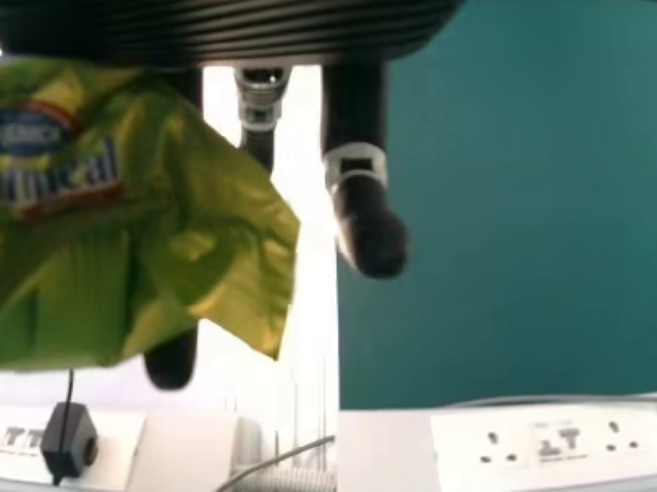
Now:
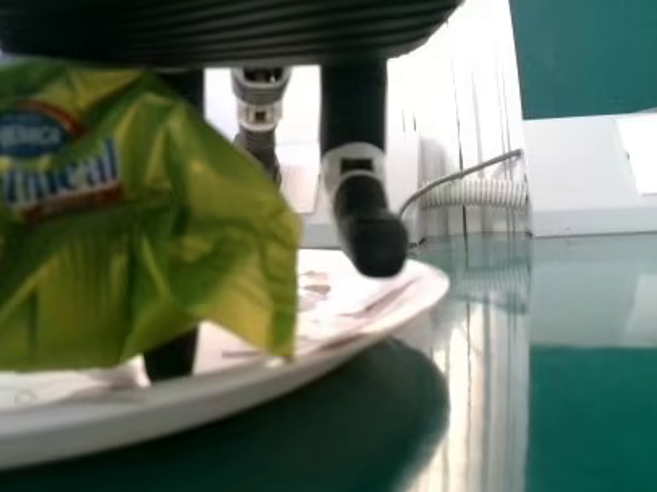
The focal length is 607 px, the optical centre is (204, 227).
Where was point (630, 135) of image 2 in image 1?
[440, 433]
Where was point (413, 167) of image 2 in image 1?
[228, 450]
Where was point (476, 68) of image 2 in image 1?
[299, 355]
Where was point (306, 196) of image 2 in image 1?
[121, 474]
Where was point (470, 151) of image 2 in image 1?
[286, 434]
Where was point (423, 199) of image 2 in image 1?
[234, 486]
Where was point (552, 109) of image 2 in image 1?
[369, 398]
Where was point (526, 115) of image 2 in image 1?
[343, 406]
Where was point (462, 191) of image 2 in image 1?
[274, 479]
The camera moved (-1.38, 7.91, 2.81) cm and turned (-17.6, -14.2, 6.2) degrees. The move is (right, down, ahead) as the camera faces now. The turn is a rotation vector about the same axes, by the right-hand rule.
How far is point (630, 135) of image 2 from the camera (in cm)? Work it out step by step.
Same point in image 1: (440, 433)
Lens distortion: too large to triangulate
Estimated depth ≈ 42.5 cm
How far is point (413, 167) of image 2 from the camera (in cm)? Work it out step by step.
Same point in image 1: (228, 450)
Lens distortion: too large to triangulate
Estimated depth ≈ 50.4 cm
